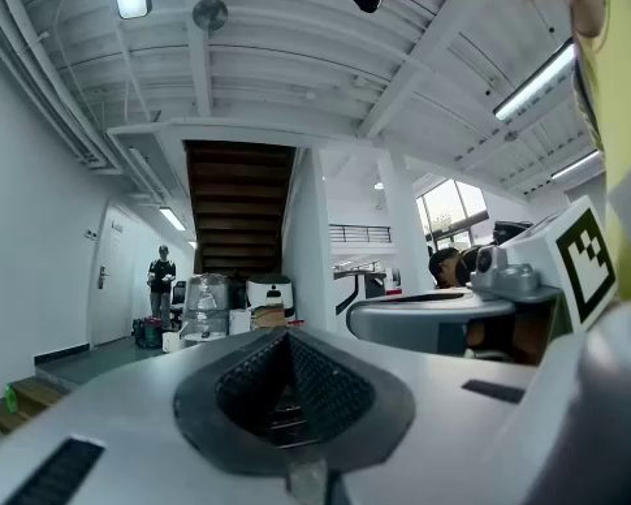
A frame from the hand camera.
**Question:** ok so the point at (299, 106) and the point at (225, 80), which one is further away from the camera in this shot
**Answer:** The point at (299, 106)

**Question:** camera to the point at (322, 267) distance pls
Round it.
**Answer:** About 1.8 m

**Question:** what is distance of the point at (185, 56) to the camera
Round it.
**Answer:** About 0.9 m

**Question:** Depth estimate for the point at (107, 158), please. Round it.
**Answer:** About 1.4 m

**Question:** From this vantage point, how far off is the point at (453, 186)? Round it.
**Answer:** About 6.1 m

**Question:** How far are the point at (225, 80) and the point at (324, 307) from each other? Round it.
**Answer:** About 2.2 m

**Question:** How far off is the point at (324, 307) from whoever took this picture? Round it.
**Answer:** About 1.7 m

**Question:** In three-dimensional space, how far apart are the point at (107, 158) and the point at (299, 106)? Round it.
**Answer:** About 2.4 m

